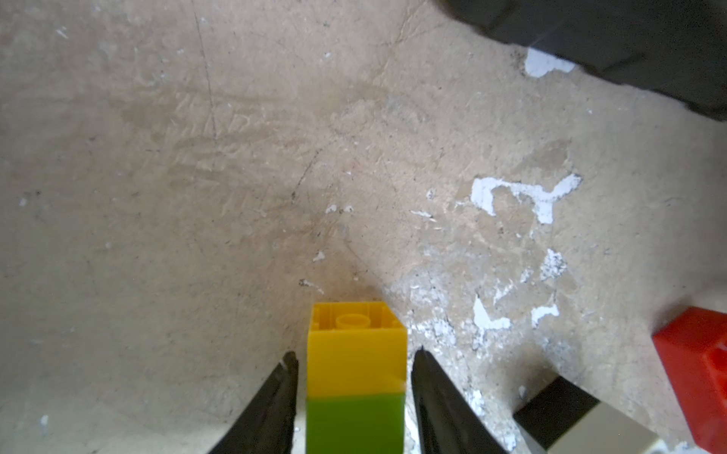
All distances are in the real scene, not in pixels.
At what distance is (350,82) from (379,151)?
1.24 inches

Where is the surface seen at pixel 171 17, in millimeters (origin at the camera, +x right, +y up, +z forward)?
(-77, 78, 103)

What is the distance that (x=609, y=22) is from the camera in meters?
0.093

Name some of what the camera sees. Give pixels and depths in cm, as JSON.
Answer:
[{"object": "yellow brick", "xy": [356, 341], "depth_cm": 7.9}]

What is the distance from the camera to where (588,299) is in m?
0.129

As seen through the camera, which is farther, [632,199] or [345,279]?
[632,199]

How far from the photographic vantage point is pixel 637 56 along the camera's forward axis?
106 mm

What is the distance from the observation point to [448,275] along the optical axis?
0.387 feet

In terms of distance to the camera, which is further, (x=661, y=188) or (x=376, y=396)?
(x=661, y=188)

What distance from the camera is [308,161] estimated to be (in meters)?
0.110

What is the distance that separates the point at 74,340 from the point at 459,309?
15.6 cm

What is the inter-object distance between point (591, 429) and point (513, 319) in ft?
0.144

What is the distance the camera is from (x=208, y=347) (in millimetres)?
102

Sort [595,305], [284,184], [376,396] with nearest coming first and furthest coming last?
1. [376,396]
2. [284,184]
3. [595,305]

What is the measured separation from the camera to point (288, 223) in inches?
4.25

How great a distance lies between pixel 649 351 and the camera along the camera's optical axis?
13.4cm

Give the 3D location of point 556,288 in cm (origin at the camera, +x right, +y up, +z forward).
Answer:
(9.7, -3.1, 12.6)

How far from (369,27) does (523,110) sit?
0.083m
